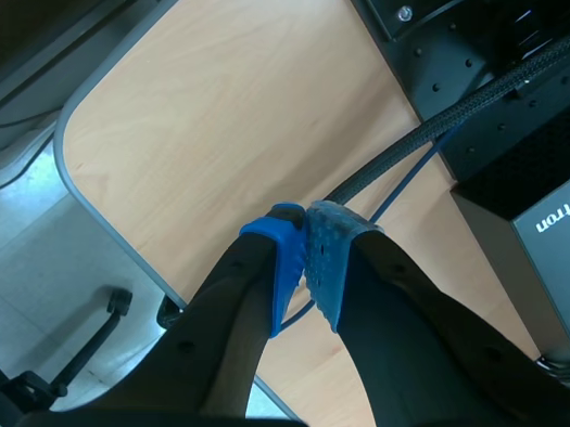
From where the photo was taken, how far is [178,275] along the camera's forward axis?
340mm

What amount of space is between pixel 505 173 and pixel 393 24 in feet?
0.47

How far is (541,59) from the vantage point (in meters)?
0.29

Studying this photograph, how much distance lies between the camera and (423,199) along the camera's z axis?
0.35 metres

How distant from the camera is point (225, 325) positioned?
74 mm

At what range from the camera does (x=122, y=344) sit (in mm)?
1161

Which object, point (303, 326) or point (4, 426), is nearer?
point (303, 326)

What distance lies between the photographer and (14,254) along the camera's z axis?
103.0 centimetres

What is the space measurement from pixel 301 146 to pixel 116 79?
0.14 metres

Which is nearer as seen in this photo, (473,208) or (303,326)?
(473,208)

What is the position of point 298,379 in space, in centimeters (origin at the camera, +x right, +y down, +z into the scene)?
(1.2, 15.3, 39.4)

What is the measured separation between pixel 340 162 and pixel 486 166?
121 mm

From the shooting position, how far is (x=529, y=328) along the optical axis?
1.344ft

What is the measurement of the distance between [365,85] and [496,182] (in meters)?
0.12

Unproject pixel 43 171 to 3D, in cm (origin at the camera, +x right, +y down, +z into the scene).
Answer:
(-57.4, -10.0, 98.4)

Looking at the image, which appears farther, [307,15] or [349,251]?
[307,15]

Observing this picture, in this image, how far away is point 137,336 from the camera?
1.16 meters
